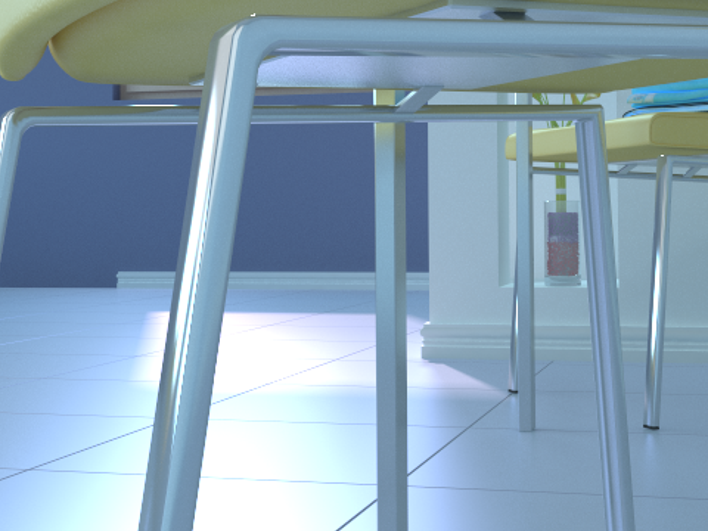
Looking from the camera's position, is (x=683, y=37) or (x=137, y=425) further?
(x=137, y=425)

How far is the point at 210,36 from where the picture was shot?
54 centimetres

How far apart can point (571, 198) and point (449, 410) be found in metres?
1.04

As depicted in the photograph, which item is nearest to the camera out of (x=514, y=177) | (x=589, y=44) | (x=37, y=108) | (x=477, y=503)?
(x=589, y=44)

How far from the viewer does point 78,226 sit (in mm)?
5046

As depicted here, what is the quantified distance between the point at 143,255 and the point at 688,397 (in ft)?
11.1

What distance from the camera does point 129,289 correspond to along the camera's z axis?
4.88 meters

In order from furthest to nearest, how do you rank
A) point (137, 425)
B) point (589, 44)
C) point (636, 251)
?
point (636, 251), point (137, 425), point (589, 44)

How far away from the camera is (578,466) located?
1.34 m

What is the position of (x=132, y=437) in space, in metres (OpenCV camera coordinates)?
(-0.26, 0.20, 1.57)

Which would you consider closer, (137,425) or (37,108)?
(37,108)

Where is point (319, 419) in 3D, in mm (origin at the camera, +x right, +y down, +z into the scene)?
(-43, 195, 1681)

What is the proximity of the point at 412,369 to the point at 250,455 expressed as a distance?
812mm

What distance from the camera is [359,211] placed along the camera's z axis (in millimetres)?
4726

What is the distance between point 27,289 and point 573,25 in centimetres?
472

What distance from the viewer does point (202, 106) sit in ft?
1.28

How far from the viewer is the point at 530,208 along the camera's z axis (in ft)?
5.11

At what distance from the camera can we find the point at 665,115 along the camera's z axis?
155 centimetres

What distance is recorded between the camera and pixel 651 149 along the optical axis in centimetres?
160

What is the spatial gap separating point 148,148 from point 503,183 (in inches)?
108

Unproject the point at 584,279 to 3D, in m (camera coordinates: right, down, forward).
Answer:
(0.47, 0.03, 2.63)

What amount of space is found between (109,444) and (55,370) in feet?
2.57
